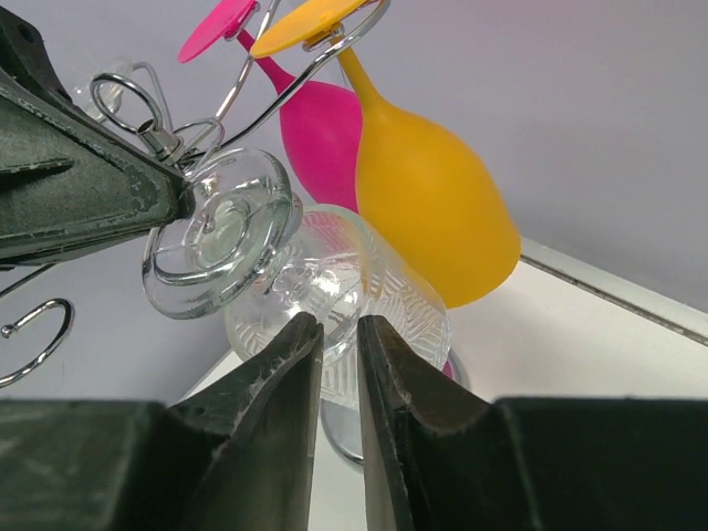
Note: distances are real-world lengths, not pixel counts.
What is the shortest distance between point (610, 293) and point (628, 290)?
0.052 feet

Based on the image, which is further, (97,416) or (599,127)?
(599,127)

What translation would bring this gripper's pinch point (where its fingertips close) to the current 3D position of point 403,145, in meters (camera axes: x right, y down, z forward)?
(0.028, -0.075, 0.077)

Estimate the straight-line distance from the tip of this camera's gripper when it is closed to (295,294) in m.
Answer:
0.025

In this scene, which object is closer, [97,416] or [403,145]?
[97,416]

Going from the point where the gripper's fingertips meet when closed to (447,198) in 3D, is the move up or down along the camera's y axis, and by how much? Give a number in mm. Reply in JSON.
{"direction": "up", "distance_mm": 50}

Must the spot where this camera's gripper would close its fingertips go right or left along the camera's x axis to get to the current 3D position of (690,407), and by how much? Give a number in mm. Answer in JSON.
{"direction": "right", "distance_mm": 29}

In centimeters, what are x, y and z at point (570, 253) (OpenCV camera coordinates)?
(22.5, -1.2, 49.8)

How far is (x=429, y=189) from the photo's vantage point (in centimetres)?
23.2

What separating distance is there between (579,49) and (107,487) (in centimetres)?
36.7

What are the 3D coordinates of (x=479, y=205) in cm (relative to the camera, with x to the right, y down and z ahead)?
(6.4, -3.1, 24.2)

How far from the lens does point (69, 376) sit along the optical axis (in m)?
0.537

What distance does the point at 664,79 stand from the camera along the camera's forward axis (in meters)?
0.289

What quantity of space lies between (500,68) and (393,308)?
11.06 inches

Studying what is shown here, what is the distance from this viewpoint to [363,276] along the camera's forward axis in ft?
0.581

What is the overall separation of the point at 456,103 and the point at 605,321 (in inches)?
9.49

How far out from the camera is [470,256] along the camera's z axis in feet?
0.821

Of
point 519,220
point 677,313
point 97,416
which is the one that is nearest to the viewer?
point 97,416

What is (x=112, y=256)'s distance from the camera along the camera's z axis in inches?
20.24

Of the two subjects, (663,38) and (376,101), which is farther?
(663,38)

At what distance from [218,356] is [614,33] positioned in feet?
1.845

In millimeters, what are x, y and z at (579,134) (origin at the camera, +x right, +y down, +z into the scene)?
(176, -102, 372)

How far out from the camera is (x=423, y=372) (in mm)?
94

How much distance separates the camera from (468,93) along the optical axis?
432 mm

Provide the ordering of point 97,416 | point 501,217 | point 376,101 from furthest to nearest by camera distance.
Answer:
point 501,217, point 376,101, point 97,416

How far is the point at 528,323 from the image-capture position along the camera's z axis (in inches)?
17.79

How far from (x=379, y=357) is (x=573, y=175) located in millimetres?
376
